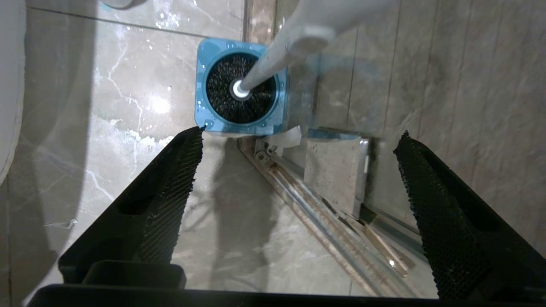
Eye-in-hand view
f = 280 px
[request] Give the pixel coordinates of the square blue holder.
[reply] column 204, row 106
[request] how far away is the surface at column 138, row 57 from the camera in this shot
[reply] Maybe 433 mm.
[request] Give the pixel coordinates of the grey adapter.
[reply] The camera can't see the grey adapter from here.
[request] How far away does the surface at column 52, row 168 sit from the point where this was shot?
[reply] Estimated at 424 mm.
